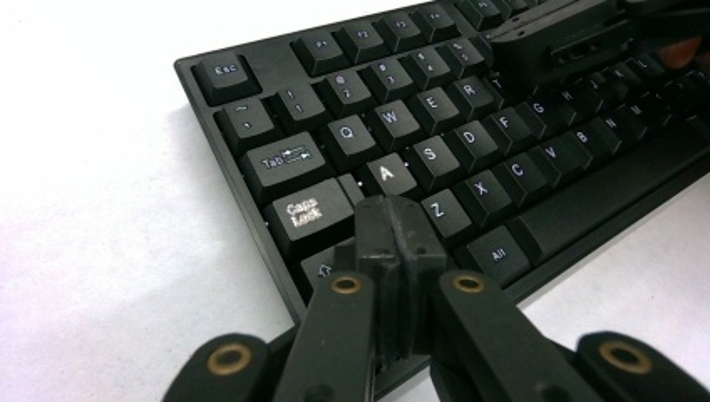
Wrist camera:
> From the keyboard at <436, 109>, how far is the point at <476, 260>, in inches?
roughly 2.3 inches
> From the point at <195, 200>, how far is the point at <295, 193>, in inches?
roughly 1.6 inches
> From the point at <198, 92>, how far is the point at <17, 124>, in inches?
roughly 2.5 inches
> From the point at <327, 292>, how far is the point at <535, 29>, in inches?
roughly 5.0 inches
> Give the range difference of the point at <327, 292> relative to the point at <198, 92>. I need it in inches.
roughly -2.3 inches
